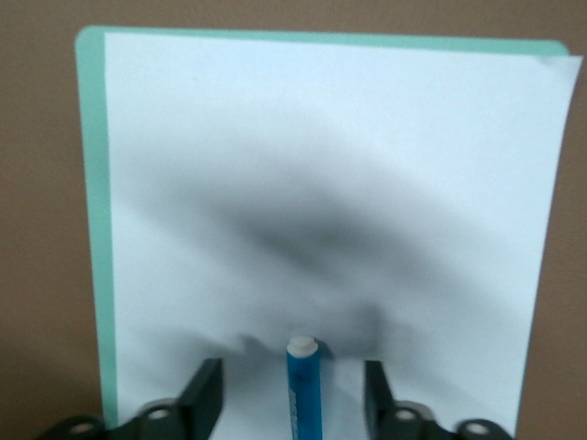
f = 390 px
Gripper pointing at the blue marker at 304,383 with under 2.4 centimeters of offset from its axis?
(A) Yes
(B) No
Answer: (A) Yes
